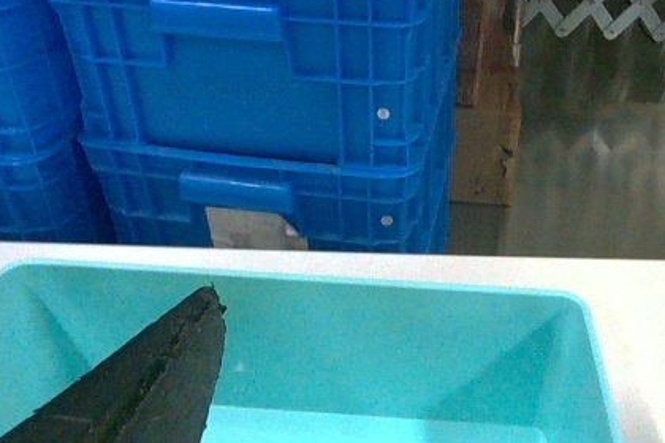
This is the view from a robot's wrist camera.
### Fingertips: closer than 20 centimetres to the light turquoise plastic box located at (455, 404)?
no

